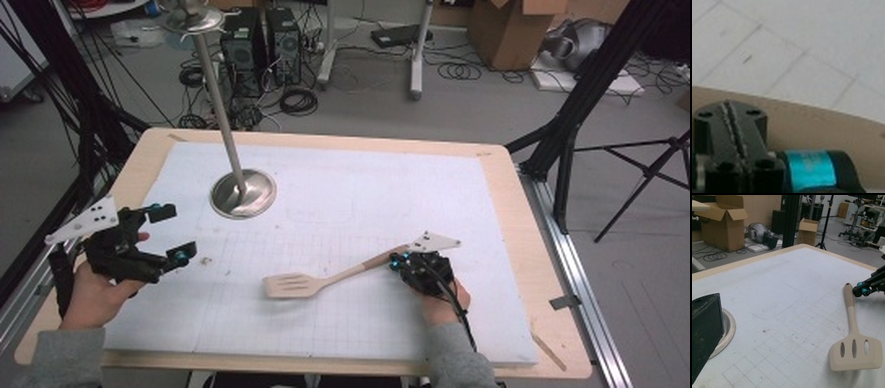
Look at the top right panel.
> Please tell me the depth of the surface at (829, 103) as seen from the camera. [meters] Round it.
Somewhere near 0.14m.
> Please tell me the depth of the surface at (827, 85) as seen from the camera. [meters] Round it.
Somewhere near 0.14m.
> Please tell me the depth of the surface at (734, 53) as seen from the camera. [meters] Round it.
Somewhere near 0.14m.
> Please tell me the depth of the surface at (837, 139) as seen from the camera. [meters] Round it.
Somewhere near 0.10m.
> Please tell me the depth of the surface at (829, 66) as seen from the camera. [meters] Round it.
Somewhere near 0.15m.
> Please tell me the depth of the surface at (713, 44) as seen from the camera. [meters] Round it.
Somewhere near 0.14m.
